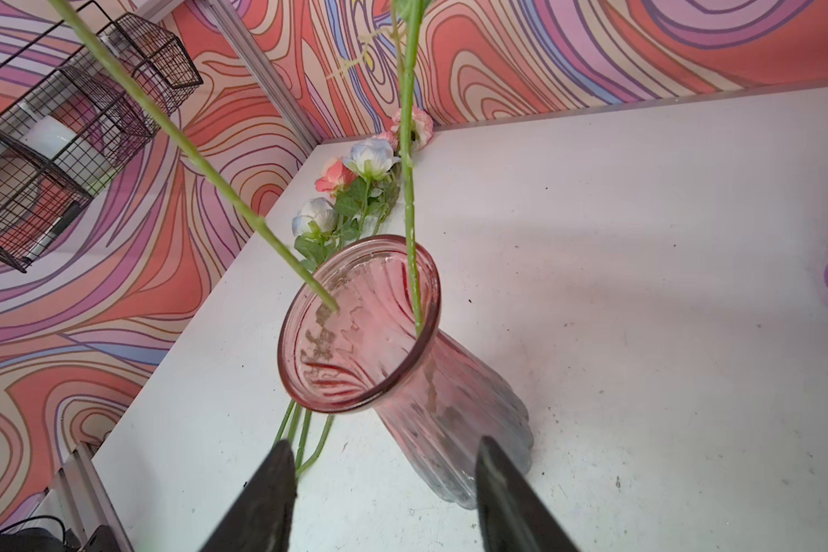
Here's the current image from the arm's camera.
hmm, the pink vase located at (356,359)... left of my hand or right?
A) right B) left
B
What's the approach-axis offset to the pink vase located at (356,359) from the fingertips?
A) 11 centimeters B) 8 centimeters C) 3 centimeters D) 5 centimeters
A
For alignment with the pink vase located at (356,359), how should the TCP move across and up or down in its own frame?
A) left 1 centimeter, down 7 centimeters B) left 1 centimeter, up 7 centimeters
A
